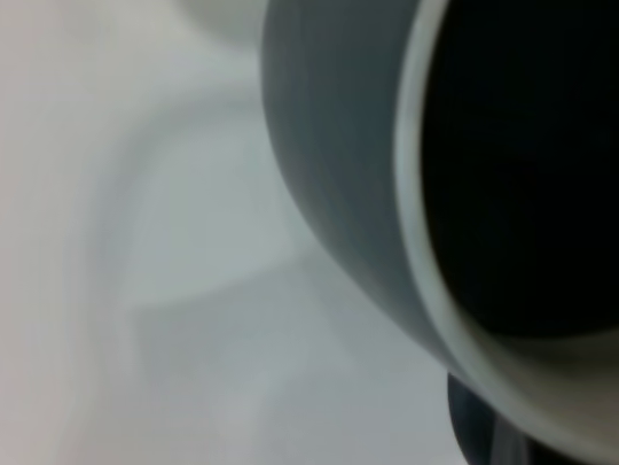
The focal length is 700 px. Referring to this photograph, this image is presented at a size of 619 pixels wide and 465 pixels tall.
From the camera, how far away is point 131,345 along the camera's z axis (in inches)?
6.94

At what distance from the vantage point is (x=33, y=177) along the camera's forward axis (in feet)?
0.53

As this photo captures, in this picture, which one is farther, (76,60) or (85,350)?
(85,350)

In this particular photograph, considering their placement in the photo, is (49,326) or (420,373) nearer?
(49,326)

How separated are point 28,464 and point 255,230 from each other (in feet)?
0.28

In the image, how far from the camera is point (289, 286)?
17.8 centimetres

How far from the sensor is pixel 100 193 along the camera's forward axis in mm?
164

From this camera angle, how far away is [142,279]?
0.563ft

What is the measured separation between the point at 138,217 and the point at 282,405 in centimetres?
6.5

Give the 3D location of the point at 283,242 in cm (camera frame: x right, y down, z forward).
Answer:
(-0.6, 0.3, 17.5)

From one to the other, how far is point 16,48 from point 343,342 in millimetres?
105

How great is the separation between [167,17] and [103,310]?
7.2cm

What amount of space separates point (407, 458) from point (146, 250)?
9.6cm

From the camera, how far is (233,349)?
0.18 meters

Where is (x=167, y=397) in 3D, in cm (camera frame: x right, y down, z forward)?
(-3.7, 4.3, 18.2)

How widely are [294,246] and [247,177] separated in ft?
0.07

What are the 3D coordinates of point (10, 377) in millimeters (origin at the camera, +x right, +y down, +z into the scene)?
(-74, 36, 174)

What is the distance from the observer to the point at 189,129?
0.16 m

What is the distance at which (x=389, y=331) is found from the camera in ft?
0.61

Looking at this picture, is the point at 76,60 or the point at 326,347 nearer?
the point at 76,60

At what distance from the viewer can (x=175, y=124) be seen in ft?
0.53
